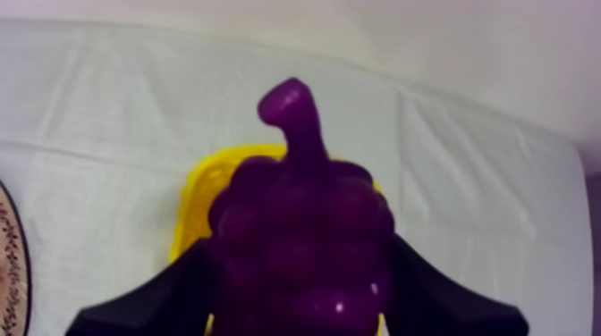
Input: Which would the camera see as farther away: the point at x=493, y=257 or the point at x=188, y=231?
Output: the point at x=493, y=257
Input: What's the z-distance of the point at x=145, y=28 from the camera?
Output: roughly 41.1 cm
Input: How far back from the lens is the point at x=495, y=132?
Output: roughly 49.3 cm
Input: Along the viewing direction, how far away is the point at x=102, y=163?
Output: roughly 34.9 cm
